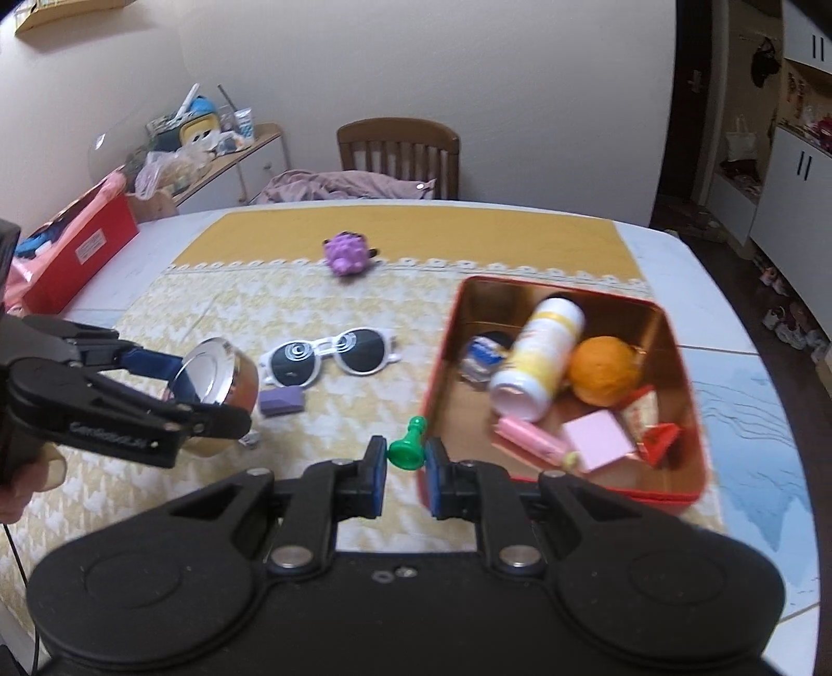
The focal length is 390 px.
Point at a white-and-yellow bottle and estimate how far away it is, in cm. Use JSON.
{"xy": [537, 359], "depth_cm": 26.2}
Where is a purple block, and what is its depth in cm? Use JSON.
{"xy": [280, 399], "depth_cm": 30.5}
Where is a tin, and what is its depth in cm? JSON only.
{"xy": [216, 376], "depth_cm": 20.7}
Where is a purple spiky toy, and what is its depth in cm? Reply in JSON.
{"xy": [348, 254], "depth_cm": 41.8}
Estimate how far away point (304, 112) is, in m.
1.069
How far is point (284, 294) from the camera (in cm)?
43.3
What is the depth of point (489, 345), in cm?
31.4
